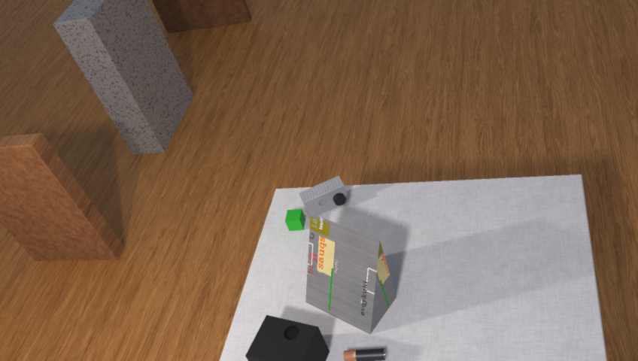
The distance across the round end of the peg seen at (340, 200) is 2.4 cm.
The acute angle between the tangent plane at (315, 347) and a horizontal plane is 90 deg.
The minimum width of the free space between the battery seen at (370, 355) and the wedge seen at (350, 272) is 3.5 cm.
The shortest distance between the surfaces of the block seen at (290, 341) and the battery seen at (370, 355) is 2.9 cm.
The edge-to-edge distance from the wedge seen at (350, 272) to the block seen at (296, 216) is 12.2 cm.
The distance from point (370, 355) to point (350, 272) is 13.4 cm.
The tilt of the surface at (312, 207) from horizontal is 90 deg.
